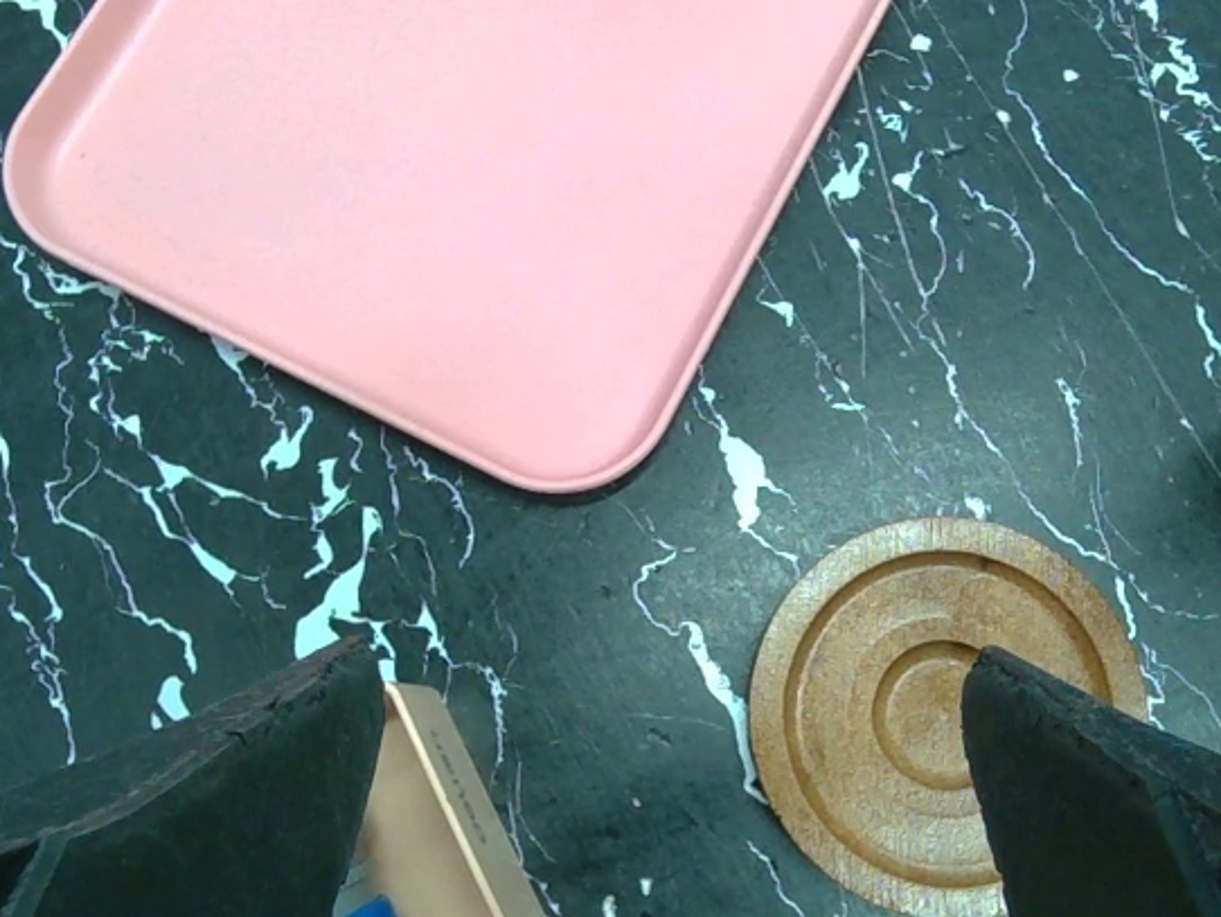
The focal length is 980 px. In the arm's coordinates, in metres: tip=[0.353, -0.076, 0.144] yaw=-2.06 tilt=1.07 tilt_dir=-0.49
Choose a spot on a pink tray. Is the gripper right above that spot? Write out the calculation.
Pink tray: pixel (440, 190)
Going straight down, the gripper lands at: (671, 697)
Offset right in the picture ≈ -0.072 m
Offset up in the picture ≈ 0.154 m
Picture right, in the arm's axes = (cos(yaw), sin(yaw)) = (cos(-2.06), sin(-2.06)) = (-0.470, -0.883)
Picture up, in the arm's axes = (-sin(yaw), cos(yaw)) = (0.883, -0.470)
Move = offset right × picture right + offset up × picture up = -0.072 × (-0.470, -0.883) + 0.154 × (0.883, -0.470) = (0.170, -0.009) m
New position = tip + move = (0.353, -0.076) + (0.170, -0.009) = (0.523, -0.085) m
Distance to move = √(0.170² + (-0.009)²) = 0.170 m
Lined up (within 0.02 m)? 0.170 ≥ 0.02, so no
